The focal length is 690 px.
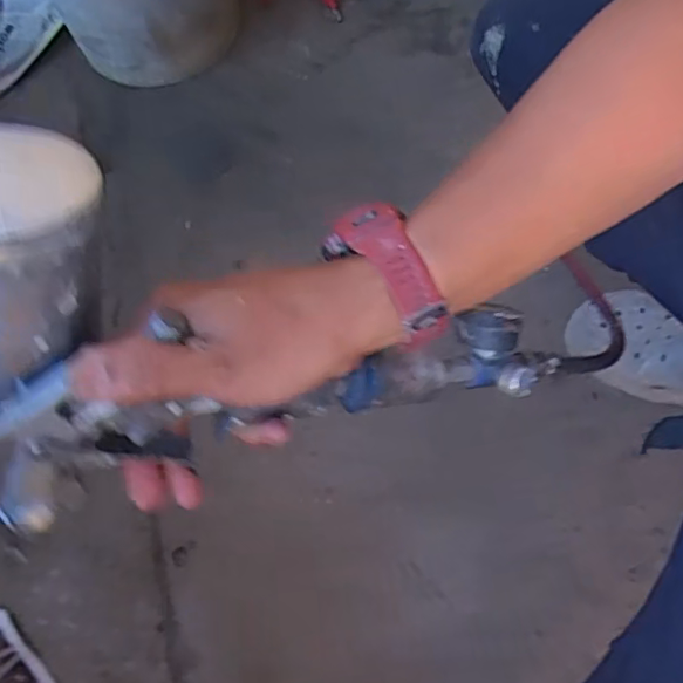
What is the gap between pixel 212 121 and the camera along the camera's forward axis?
3.051ft

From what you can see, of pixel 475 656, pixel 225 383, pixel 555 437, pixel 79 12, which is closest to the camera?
pixel 225 383

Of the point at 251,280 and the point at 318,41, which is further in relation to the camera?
the point at 318,41

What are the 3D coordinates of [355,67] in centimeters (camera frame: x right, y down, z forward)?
(2.0, -40.2, 97.2)

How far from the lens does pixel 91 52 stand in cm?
93.1

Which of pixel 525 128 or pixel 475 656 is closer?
pixel 525 128

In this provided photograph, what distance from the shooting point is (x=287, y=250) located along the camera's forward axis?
2.921 ft

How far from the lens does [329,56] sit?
0.987m

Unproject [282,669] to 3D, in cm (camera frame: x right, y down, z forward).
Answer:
(-5.8, 32.4, 71.7)

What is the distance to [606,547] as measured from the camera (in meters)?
0.716

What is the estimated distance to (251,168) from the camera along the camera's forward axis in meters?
0.918

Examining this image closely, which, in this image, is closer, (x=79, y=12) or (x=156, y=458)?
(x=156, y=458)

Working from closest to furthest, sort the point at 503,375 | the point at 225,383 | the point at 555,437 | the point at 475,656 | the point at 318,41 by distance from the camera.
the point at 225,383, the point at 503,375, the point at 475,656, the point at 555,437, the point at 318,41

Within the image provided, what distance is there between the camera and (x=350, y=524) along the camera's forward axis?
2.483ft

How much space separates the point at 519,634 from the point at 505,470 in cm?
15.9

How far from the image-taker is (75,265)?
28.2cm

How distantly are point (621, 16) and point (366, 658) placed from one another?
0.615m

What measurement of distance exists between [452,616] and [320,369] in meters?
0.493

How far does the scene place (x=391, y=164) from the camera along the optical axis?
0.898 metres

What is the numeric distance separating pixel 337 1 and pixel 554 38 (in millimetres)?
625

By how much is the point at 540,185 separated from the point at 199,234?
631mm

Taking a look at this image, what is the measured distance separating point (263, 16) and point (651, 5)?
804 mm

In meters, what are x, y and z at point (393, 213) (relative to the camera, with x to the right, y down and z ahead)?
(0.026, -0.064, 0.335)
